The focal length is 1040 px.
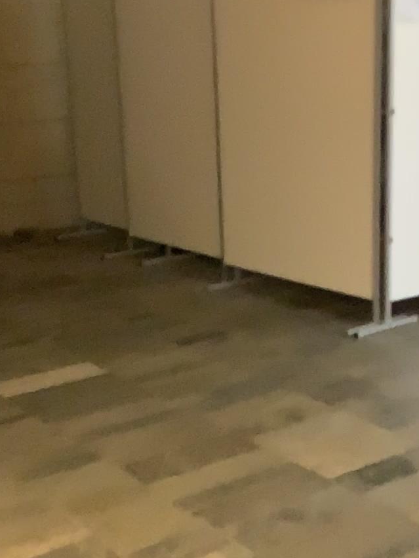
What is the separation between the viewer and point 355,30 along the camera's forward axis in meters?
4.89

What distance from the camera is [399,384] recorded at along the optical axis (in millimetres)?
4229

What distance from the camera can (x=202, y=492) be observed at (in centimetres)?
336

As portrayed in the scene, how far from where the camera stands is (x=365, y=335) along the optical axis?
192 inches

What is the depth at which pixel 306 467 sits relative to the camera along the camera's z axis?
3506 mm

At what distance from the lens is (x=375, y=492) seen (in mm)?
3281

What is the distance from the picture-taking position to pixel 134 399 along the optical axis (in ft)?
13.9
